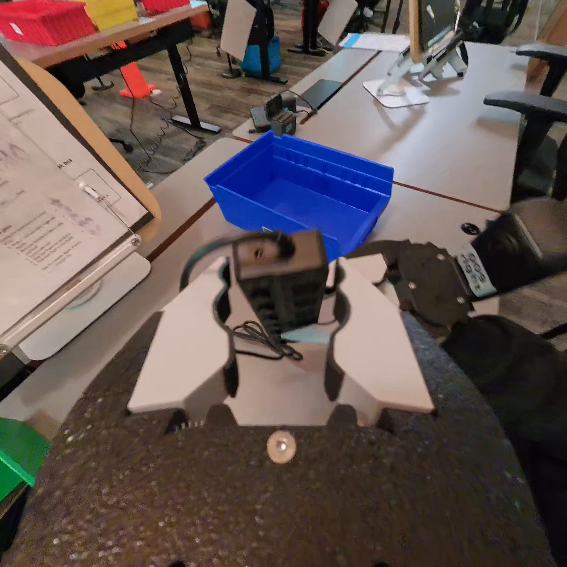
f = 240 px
Where along the depth axis is the surface at column 558, row 331, counting from the camera? Tell me briefly.
=> About 83.7 centimeters from the camera.
Where along the depth axis is the surface at column 257, row 285, counting from the camera? Tell me briefly.
=> About 11.8 centimeters from the camera.
Where along the depth axis is the table @ column 429, row 147, counting from the camera? Tell me briefly.
=> About 65.7 centimeters from the camera.
